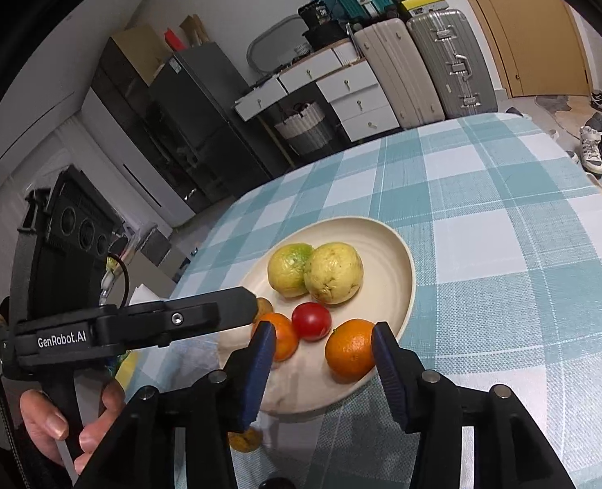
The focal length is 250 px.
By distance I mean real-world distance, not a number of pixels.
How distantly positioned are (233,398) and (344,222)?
233mm

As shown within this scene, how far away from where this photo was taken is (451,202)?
0.785ft

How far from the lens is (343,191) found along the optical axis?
0.40m

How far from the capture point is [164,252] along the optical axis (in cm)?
166.5

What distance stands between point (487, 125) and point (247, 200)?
1.878 ft

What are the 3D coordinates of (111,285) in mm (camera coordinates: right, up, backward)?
(-1013, -185, -1035)

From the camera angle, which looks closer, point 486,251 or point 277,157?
point 486,251

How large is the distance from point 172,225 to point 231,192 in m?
1.51

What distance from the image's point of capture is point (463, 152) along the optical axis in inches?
11.46

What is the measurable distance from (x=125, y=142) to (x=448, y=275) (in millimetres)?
3541

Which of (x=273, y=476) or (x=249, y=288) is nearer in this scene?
(x=273, y=476)

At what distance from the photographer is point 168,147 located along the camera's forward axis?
240.6cm

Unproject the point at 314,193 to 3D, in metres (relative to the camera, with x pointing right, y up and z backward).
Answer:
(0.024, 0.094, -0.457)

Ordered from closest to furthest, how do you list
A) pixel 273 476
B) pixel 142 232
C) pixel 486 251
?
pixel 273 476
pixel 486 251
pixel 142 232

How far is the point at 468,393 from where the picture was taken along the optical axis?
0.06 meters

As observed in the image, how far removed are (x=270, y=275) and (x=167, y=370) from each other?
0.27 metres

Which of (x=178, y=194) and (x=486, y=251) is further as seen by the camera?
(x=178, y=194)

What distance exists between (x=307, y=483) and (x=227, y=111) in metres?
2.20

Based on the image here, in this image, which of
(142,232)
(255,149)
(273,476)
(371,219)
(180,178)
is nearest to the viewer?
(273,476)

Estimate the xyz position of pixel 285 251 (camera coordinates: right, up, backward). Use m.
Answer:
(-0.015, -0.006, -0.245)

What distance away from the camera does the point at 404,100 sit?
1.33 m

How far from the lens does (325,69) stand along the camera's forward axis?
1.37 m

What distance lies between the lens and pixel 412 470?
94 millimetres
